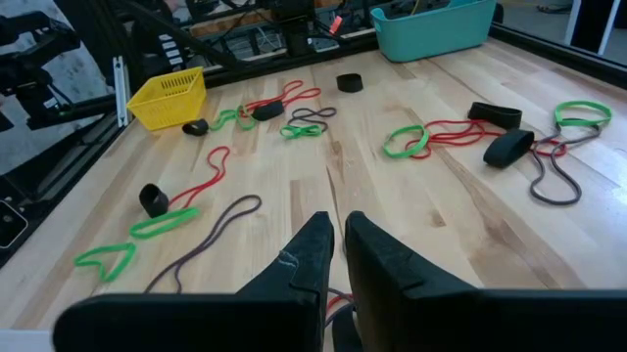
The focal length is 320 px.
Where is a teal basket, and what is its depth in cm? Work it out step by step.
Location: (436, 32)
Edges: (377, 36), (489, 24)
Size in pixels = √((489 − 377)² + (36 − 24)²) = 113 px
Real size ≈ 19.1 cm
Depth = focal length × real size ÷ size in pixels = 320 × 19.1 ÷ 113 = 54.1 cm
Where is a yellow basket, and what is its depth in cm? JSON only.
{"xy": [167, 103], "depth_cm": 53.3}
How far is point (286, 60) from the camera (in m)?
0.689
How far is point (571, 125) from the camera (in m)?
0.335
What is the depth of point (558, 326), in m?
0.036
